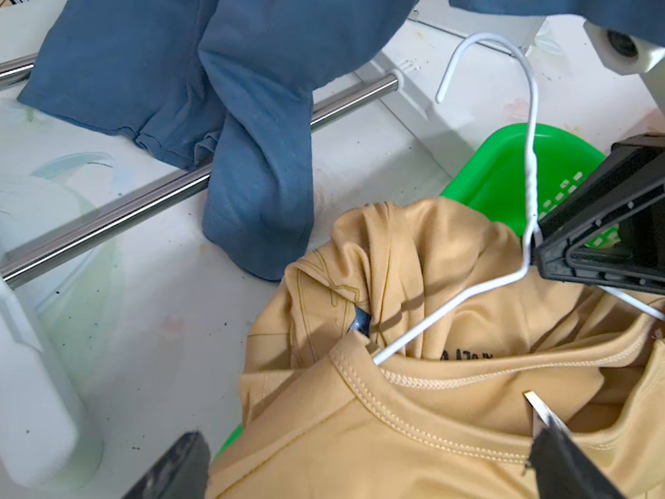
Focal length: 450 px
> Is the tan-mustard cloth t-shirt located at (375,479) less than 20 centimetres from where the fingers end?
Yes.
